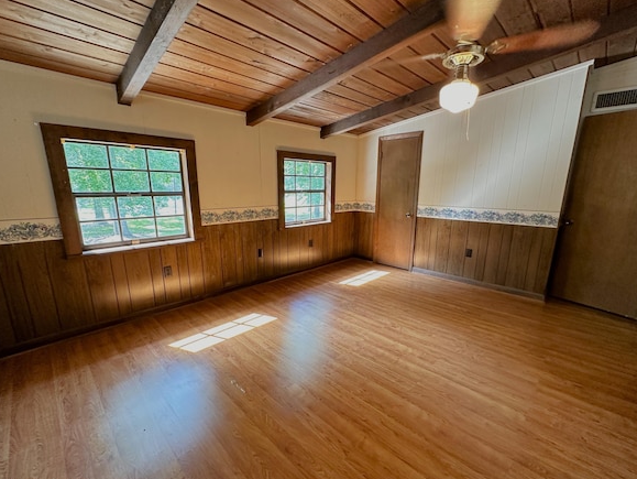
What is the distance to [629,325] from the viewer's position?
2580mm

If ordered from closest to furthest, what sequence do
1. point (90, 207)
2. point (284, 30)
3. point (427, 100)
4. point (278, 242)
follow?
point (284, 30)
point (90, 207)
point (427, 100)
point (278, 242)

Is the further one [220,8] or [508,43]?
[508,43]

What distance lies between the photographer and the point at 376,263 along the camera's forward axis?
4.86 metres

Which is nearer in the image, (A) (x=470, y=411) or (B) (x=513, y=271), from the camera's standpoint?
(A) (x=470, y=411)

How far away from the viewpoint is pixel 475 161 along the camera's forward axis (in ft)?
11.8

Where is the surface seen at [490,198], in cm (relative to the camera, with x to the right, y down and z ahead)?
(226, -53, 351)

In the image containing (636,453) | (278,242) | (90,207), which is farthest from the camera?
(278,242)

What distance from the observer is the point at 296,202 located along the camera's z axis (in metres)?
4.24

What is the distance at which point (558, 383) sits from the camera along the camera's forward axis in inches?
70.9

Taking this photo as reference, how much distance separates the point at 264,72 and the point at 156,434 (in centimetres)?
274

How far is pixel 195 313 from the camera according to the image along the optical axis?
9.79 feet

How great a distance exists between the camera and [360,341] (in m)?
2.37

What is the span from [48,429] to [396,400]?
6.56 ft

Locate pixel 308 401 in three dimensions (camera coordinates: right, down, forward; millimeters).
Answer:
(-59, 1029, 1701)

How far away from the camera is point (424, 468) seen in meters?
1.27

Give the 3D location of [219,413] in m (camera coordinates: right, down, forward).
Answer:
(-0.59, 1.04, 1.62)

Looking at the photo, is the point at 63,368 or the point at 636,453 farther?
the point at 63,368

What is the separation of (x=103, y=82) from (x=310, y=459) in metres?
3.26

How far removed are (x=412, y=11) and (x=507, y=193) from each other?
2.52 m

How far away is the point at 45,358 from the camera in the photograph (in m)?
2.20

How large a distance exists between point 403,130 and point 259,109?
7.43ft

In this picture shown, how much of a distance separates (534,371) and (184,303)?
11.1 ft
